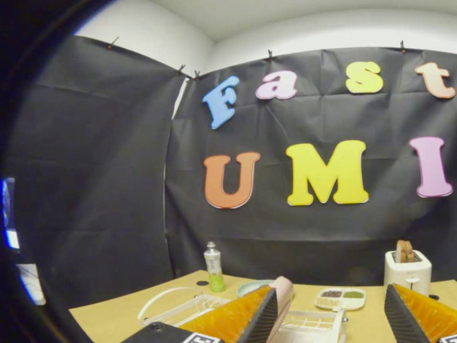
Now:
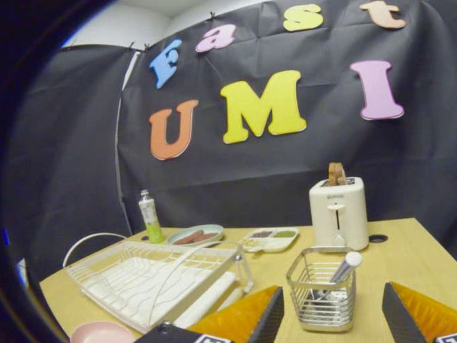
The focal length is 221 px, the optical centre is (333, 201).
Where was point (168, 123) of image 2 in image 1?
[226, 171]
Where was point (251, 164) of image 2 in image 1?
[314, 228]
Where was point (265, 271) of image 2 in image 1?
[354, 329]
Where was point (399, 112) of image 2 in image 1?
[449, 190]
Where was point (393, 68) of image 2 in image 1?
[445, 145]
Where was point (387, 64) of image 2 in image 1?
[441, 140]
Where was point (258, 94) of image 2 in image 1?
[325, 160]
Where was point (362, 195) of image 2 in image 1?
[430, 271]
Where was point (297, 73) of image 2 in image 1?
[362, 144]
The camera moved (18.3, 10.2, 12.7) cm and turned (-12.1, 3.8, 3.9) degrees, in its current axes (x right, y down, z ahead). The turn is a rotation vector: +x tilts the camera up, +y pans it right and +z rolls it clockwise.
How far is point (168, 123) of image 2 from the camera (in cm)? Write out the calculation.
In image 1: (226, 171)
Lens distortion: too large to triangulate
Depth ~ 77.0 cm
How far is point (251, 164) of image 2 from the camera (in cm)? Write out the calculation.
In image 1: (314, 228)
Lens distortion: too large to triangulate
Depth ~ 79.9 cm
